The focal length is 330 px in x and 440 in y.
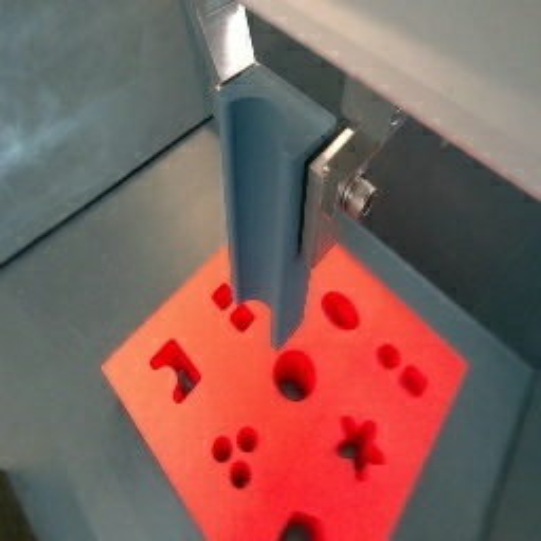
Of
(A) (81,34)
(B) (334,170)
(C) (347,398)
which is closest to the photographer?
(B) (334,170)

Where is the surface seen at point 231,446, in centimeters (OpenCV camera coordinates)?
(-2.6, 10.4, 25.8)

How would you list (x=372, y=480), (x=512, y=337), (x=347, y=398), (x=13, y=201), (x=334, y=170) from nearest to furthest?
(x=334, y=170)
(x=372, y=480)
(x=347, y=398)
(x=512, y=337)
(x=13, y=201)

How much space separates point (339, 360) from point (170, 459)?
0.152 m

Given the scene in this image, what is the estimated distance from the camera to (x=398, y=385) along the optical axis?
28.4 cm

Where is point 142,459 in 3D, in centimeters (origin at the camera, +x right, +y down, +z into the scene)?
(-10.9, 12.8, 29.4)

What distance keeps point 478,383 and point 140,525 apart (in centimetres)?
34.2

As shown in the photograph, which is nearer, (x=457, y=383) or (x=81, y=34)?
(x=457, y=383)

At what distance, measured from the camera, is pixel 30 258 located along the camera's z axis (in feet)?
1.266

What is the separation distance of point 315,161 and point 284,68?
14.17 inches

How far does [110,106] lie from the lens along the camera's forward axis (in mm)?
436

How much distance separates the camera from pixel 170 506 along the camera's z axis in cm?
27.9

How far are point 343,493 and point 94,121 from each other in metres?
0.430

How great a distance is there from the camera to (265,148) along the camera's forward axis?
129 mm

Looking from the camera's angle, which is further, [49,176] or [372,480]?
[49,176]

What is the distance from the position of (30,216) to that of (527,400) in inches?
22.45

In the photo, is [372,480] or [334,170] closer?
[334,170]

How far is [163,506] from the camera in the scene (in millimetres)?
279

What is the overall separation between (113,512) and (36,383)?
4.99 inches

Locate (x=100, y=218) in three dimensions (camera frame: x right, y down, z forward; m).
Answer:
(-0.209, -0.050, 0.419)

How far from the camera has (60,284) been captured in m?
0.372

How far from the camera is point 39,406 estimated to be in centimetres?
31.1

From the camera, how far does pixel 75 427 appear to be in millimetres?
304
